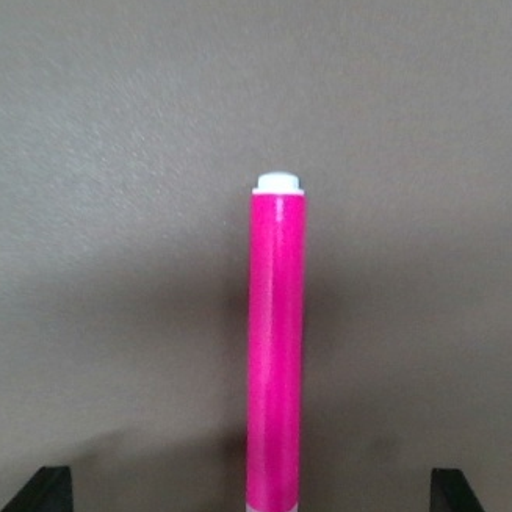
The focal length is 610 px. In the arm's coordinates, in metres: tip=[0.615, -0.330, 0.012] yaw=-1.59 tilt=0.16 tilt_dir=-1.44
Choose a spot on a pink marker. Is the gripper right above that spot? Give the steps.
Pink marker: pixel (277, 198)
Spot straight below the gripper: (253, 482)
Error right in the picture ≈ 0.008 m
Error up in the picture ≈ 0.077 m
Picture right, in the arm's axes = (cos(yaw), sin(yaw)) = (cos(-1.59), sin(-1.59)) = (-0.019, -1.000)
Picture up, in the arm's axes = (-sin(yaw), cos(yaw)) = (1.000, -0.019)
Move = error right × picture right + error up × picture up = 0.008 × (-0.019, -1.000) + 0.077 × (1.000, -0.019) = (0.077, -0.009) m
Goal = tip + move = (0.615, -0.330) + (0.077, -0.009) = (0.692, -0.339) m
Length of the move = √(0.077² + (-0.009)²) = 0.078 m
Lined up (within 0.02 m)? 0.078 ≥ 0.02, so no
